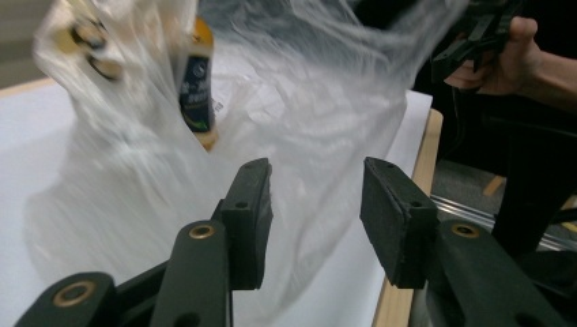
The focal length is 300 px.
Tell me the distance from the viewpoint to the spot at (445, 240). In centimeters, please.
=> 6.5 centimetres.
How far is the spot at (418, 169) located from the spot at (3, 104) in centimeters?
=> 51.4 centimetres.
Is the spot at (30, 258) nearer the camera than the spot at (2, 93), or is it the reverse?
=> The spot at (30, 258).
